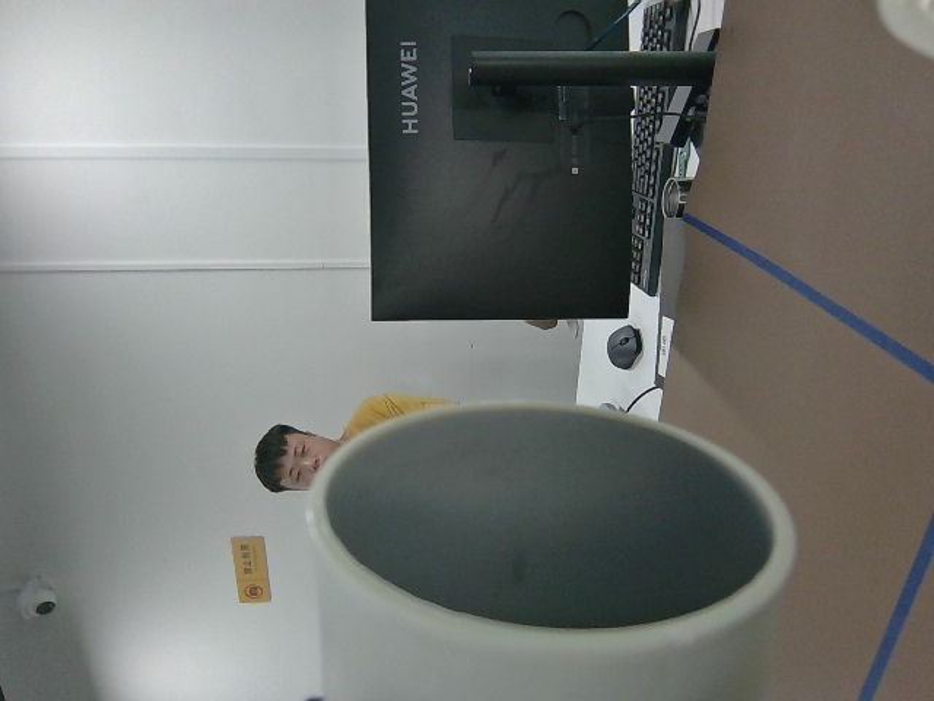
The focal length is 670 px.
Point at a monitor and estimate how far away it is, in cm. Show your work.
Location: (498, 161)
Endpoints: (369, 160), (629, 160)
Apparent size = 629 − 369 = 260 px
Actual size ≈ 31.2 cm
Depth = focal length × actual size / apparent size = 670 × 31.2 / 260 = 80.4 cm
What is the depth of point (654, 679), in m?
0.10
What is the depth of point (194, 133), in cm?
243.9
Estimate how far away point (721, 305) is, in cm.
66.1
